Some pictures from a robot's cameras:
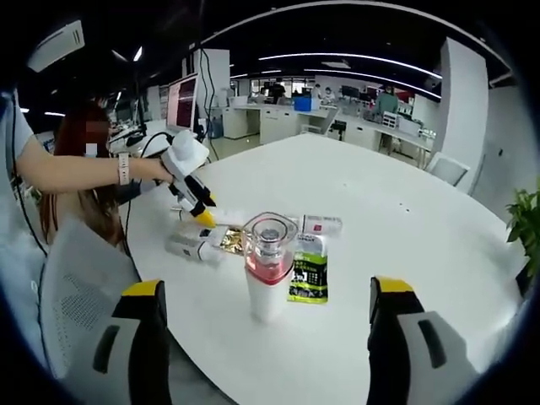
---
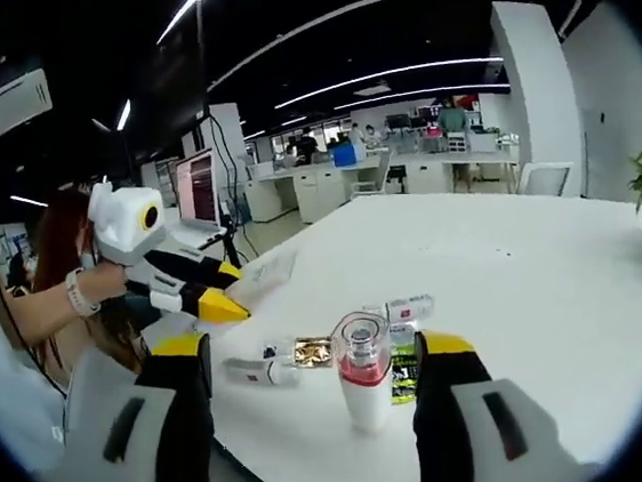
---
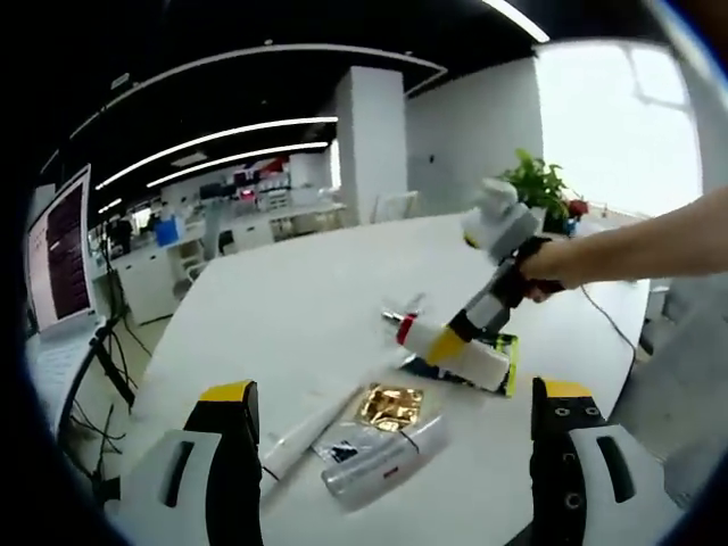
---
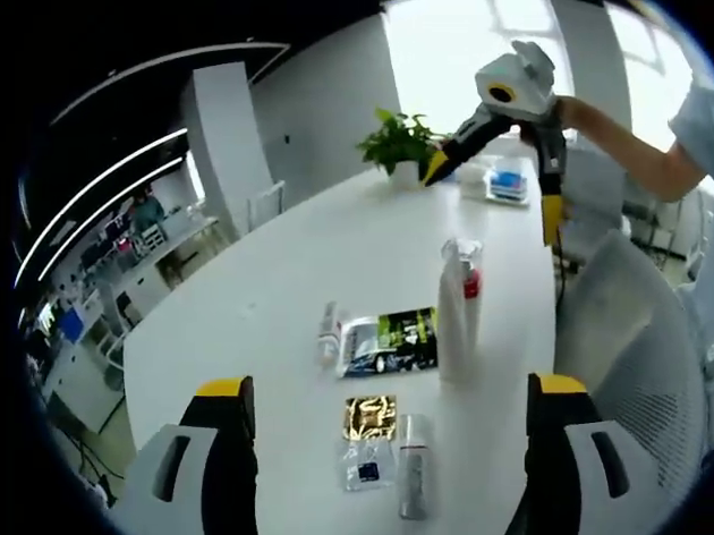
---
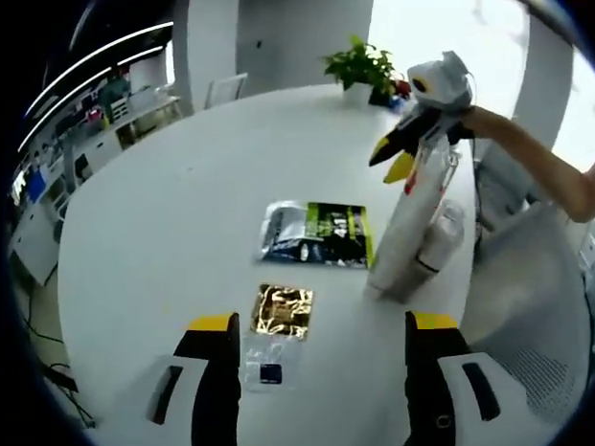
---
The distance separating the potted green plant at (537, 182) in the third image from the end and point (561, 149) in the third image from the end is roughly 151.9cm.
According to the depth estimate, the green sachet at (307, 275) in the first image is 27.0cm from the camera.
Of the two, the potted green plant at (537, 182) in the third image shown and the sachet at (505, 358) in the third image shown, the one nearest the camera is the sachet.
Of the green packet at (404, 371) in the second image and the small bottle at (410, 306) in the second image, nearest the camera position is the green packet.
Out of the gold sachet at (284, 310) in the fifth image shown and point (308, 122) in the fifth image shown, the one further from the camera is point (308, 122) in the fifth image shown.
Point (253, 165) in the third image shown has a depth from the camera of 404.1cm.
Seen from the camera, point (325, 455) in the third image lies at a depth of 17.8cm.
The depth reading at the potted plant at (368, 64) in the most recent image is 66.8cm.
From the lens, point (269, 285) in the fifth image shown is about 23.1cm away.
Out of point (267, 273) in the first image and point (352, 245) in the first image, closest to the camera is point (267, 273) in the first image.
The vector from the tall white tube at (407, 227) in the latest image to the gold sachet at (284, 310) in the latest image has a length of 15.4cm.
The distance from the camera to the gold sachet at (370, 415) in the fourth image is 25.2cm.
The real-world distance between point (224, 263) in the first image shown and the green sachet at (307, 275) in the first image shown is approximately 14.5cm.
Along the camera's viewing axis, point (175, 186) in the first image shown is 30.2cm out.
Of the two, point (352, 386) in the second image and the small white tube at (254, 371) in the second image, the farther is the small white tube at (254, 371) in the second image.
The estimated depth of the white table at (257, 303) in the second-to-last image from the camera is 52.8cm.
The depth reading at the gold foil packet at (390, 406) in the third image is 23.4cm.
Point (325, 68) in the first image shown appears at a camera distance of 415.3cm.
